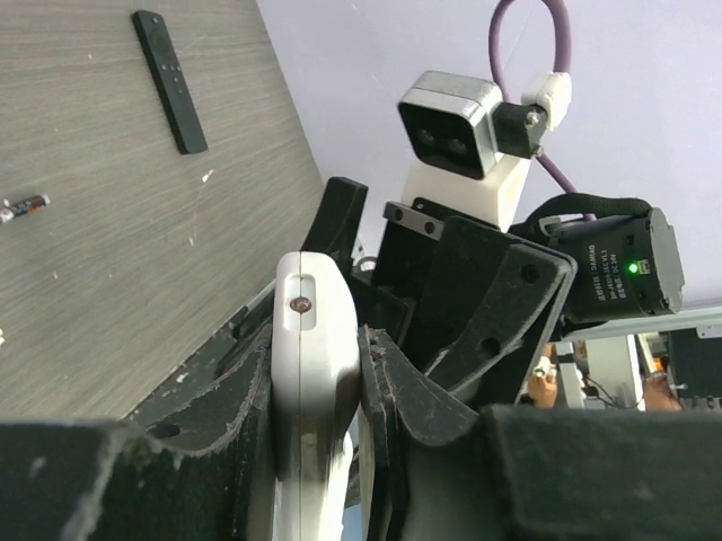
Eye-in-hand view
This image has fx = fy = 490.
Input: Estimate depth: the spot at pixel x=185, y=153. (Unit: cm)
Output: around 52.0 cm
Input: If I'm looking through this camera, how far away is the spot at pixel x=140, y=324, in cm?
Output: around 42.7 cm
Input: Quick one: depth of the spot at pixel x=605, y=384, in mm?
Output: around 962 mm
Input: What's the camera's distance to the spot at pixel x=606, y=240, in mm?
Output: around 255 mm
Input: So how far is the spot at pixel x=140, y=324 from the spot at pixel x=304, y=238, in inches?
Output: around 13.2 in
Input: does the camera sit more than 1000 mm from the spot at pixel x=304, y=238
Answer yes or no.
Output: no
